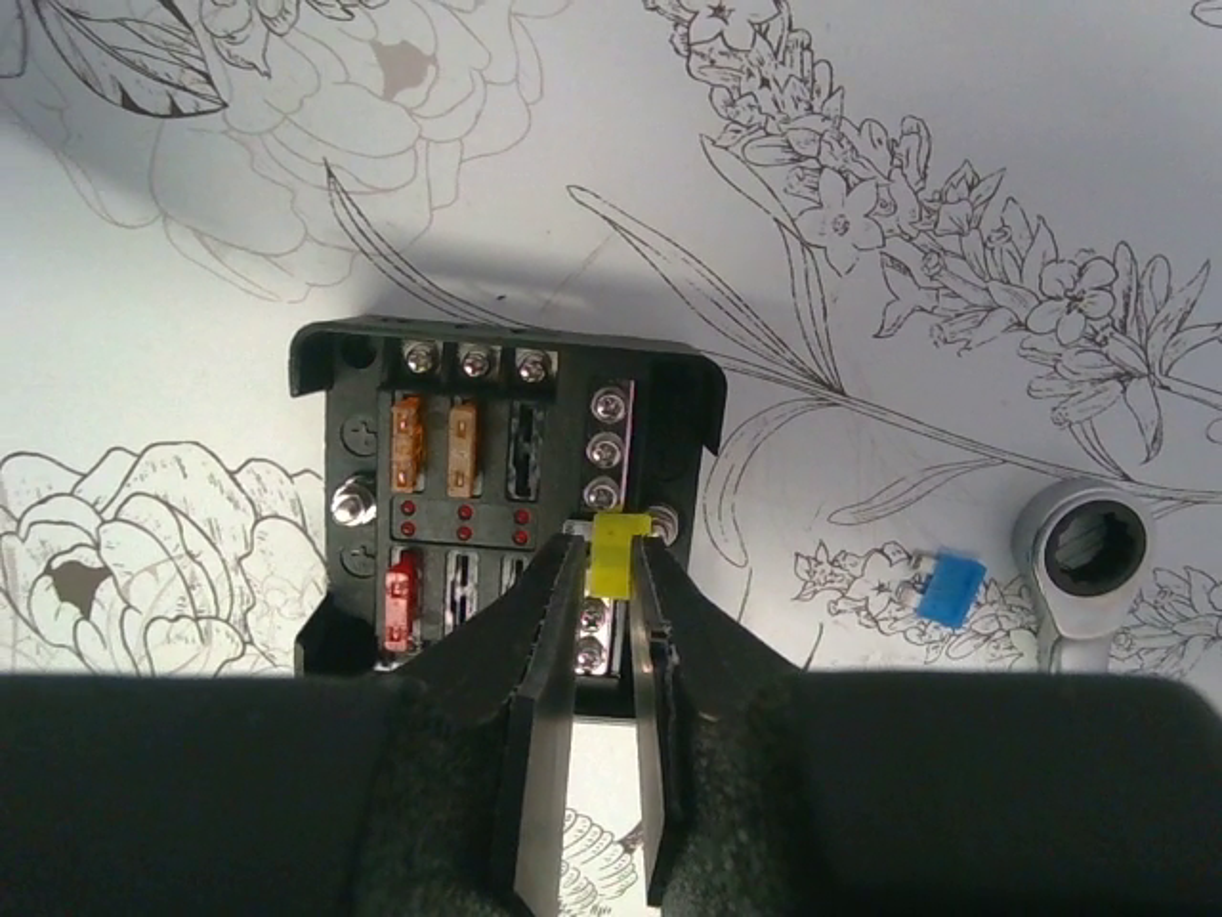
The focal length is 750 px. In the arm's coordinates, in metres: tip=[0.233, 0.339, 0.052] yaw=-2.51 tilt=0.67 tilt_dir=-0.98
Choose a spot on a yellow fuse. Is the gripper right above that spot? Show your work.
Yellow fuse: pixel (613, 535)
Where the gripper would land: (588, 531)
Offset right in the picture ≈ 0.005 m
Offset up in the picture ≈ -0.001 m
Picture right, in the arm's axes = (cos(yaw), sin(yaw)) = (cos(-2.51), sin(-2.51)) = (-0.807, -0.590)
Picture up, in the arm's axes = (-sin(yaw), cos(yaw)) = (0.590, -0.807)
Move = offset right × picture right + offset up × picture up = 0.005 × (-0.807, -0.590) + (-0.001) × (0.590, -0.807) = (-0.005, -0.002) m
Target = tip + move = (0.233, 0.339) + (-0.005, -0.002) = (0.228, 0.337) m
Distance to move = √((-0.005)² + (-0.002)²) = 0.005 m
Lined up (within 0.02 m)? 0.005 < 0.02, so yes
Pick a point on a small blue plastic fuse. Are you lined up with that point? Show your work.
Small blue plastic fuse: pixel (957, 577)
Where the gripper would land: (588, 531)
Offset right in the picture ≈ 0.096 m
Offset up in the picture ≈ -0.022 m
Picture right, in the arm's axes = (cos(yaw), sin(yaw)) = (cos(-2.51), sin(-2.51)) = (-0.807, -0.590)
Picture up, in the arm's axes = (-sin(yaw), cos(yaw)) = (0.590, -0.807)
Move = offset right × picture right + offset up × picture up = 0.096 × (-0.807, -0.590) + (-0.022) × (0.590, -0.807) = (-0.090, -0.039) m
Target = tip + move = (0.233, 0.339) + (-0.090, -0.039) = (0.143, 0.300) m
Distance to move = √((-0.090)² + (-0.039)²) = 0.098 m
Lined up (within 0.02 m)? 0.098 ≥ 0.02, so no
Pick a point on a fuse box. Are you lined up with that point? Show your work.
Fuse box: pixel (482, 440)
Where the gripper would land: (588, 531)
Offset right in the picture ≈ -0.022 m
Offset up in the picture ≈ 0.020 m
Picture right, in the arm's axes = (cos(yaw), sin(yaw)) = (cos(-2.51), sin(-2.51)) = (-0.807, -0.590)
Picture up, in the arm's axes = (-sin(yaw), cos(yaw)) = (0.590, -0.807)
Move = offset right × picture right + offset up × picture up = -0.022 × (-0.807, -0.590) + 0.020 × (0.590, -0.807) = (0.030, -0.003) m
Target = tip + move = (0.233, 0.339) + (0.030, -0.003) = (0.263, 0.336) m
Distance to move = √(0.030² + (-0.003)²) = 0.030 m
Lined up (within 0.02 m)? 0.030 ≥ 0.02, so no
